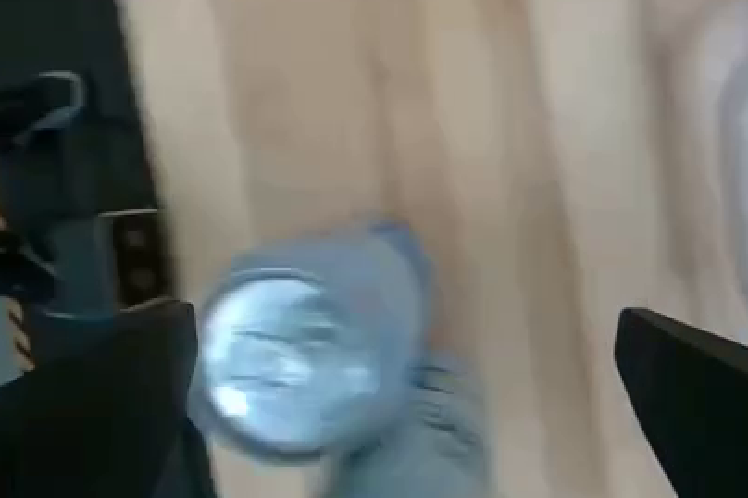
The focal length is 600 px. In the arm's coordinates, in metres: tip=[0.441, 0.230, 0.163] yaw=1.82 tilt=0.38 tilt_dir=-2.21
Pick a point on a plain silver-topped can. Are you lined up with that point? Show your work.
Plain silver-topped can: pixel (315, 311)
Going straight down, the gripper lands at: (466, 239)
Gap right in the picture ≈ -0.031 m
Gap up in the picture ≈ -0.009 m
Picture right, in the arm's axes = (cos(yaw), sin(yaw)) = (cos(1.82), sin(1.82)) = (-0.247, 0.969)
Picture up, in the arm's axes = (-sin(yaw), cos(yaw)) = (-0.969, -0.247)
Move = gap right · picture right + gap up · picture up = -0.031 · (-0.247, 0.969) + (-0.009) · (-0.969, -0.247) = (0.016, -0.028) m
Goal = tip + move = (0.441, 0.230) + (0.016, -0.028) = (0.457, 0.202) m
Length of the move = √(0.016² + (-0.028)²) = 0.032 m
Lined up (within 0.02 m)? 0.032 ≥ 0.02, so no
